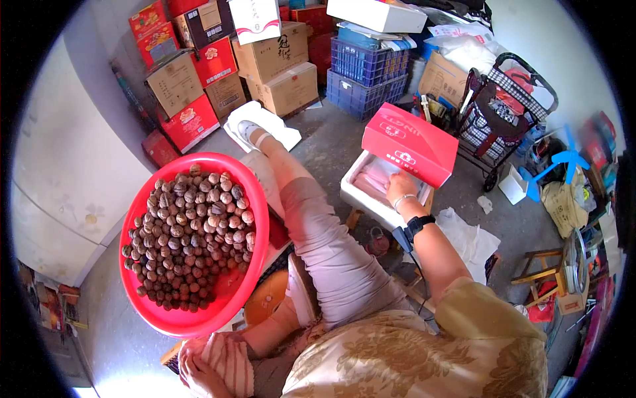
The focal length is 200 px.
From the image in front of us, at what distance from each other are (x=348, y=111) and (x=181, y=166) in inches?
43.50

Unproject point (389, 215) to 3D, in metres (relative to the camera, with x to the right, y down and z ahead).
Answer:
(0.191, 0.039, 0.563)

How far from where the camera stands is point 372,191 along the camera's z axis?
0.575m

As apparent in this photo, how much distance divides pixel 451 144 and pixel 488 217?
0.887 m

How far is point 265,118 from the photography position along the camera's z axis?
1.194 metres

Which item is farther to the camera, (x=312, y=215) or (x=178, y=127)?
(x=178, y=127)

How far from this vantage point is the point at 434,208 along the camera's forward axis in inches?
43.61

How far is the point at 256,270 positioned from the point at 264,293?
28.1 centimetres

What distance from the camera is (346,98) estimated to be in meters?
1.235

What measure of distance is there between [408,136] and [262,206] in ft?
1.465

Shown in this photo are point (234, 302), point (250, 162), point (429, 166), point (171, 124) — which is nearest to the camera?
point (234, 302)

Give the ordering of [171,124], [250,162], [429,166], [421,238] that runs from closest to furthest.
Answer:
[421,238]
[429,166]
[250,162]
[171,124]

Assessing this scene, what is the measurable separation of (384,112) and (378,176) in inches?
8.24

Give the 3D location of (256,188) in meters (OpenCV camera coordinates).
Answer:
(-0.167, -0.035, 0.492)

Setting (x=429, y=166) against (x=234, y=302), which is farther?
(x=429, y=166)

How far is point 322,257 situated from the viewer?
0.484 m

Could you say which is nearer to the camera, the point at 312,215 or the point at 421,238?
the point at 421,238

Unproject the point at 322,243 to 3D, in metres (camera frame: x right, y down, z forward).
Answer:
(-0.002, 0.098, 0.486)

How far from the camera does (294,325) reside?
0.505m

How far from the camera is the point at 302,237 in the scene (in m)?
0.514

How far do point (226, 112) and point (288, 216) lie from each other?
1.270 metres

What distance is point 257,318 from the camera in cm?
55.4

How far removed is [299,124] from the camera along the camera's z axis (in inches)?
50.59
